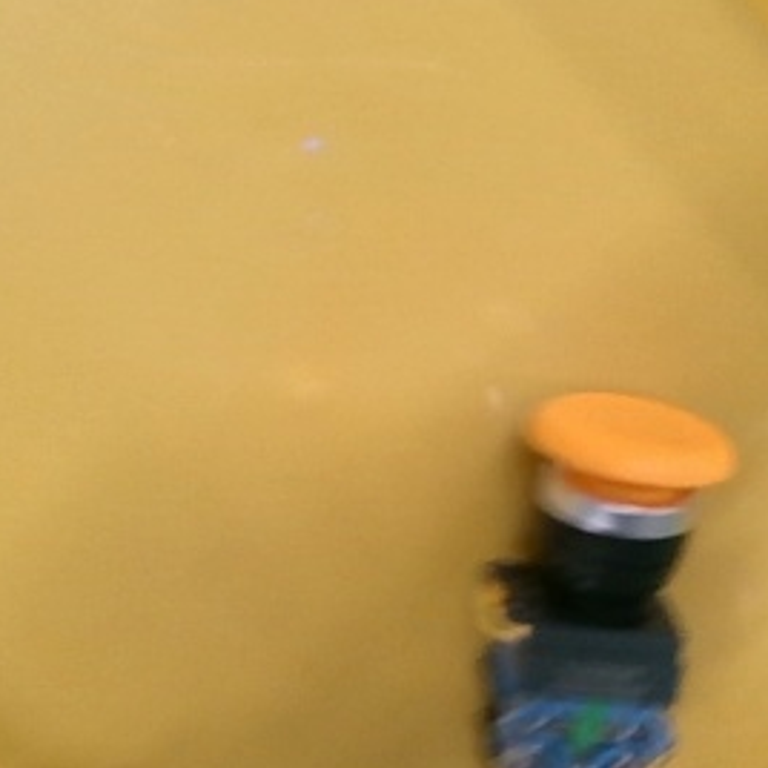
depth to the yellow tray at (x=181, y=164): 21cm
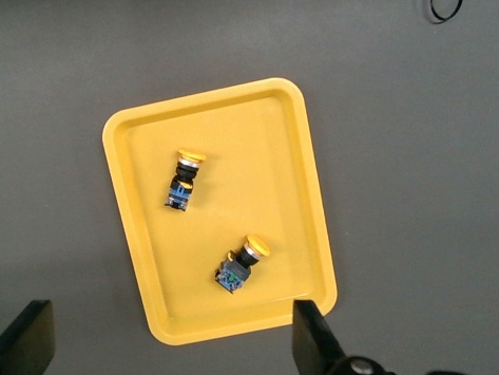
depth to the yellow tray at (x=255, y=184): 57cm
